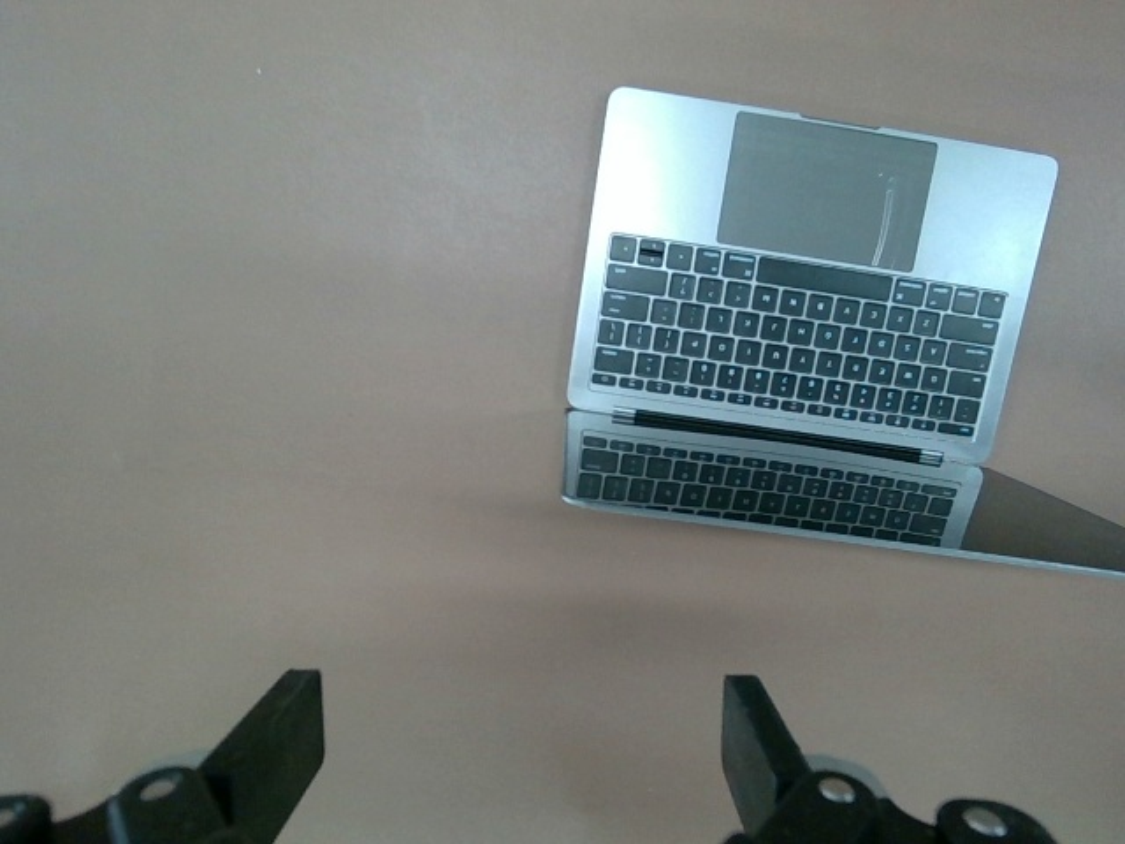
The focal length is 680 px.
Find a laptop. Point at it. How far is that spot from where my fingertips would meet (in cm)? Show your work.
Where the fingertips would meet: pixel (525, 687), depth ≈ 16.4 cm
Laptop: pixel (805, 285), depth ≈ 45.7 cm
Ahead = object depth - fingertip depth = 45.7 - 16.4 = 29.3 cm
Right of the fingertips ≈ 17.0 cm
Down from the fingertips ≈ -15.9 cm
Distance = √(ahead² + right² + down²) = √(29.3² + 17.0² + (-15.9)²) = 37.4 cm
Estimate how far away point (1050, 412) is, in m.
0.479
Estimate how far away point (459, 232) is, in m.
0.456
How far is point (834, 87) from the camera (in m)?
0.444
